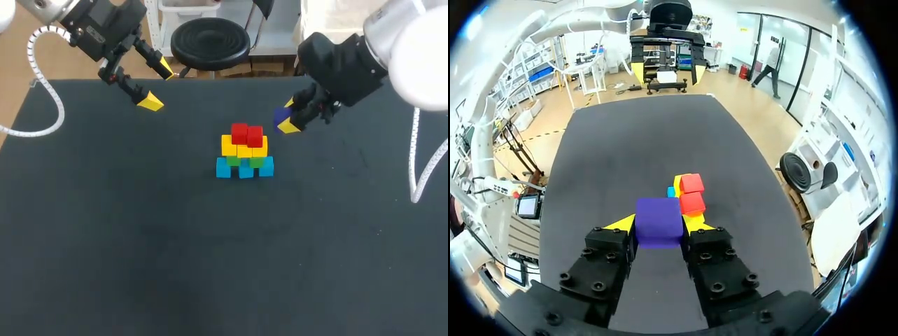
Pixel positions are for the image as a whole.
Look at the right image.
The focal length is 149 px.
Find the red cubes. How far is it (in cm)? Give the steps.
Position in the image: (693, 201)
Opposite edges: (690, 193), (694, 216)
Size in the image = √((694 - 690)² + (216 - 193)²) = 23 px
Physical size ≈ 3.2 cm
Distance = focal length · physical size / size in the image = 149 · 3.2 / 23 = 20.7 cm
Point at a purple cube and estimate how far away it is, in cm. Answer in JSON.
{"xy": [658, 217], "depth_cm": 8.6}
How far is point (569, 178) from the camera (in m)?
0.348
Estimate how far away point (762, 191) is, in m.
0.335
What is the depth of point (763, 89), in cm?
301.8
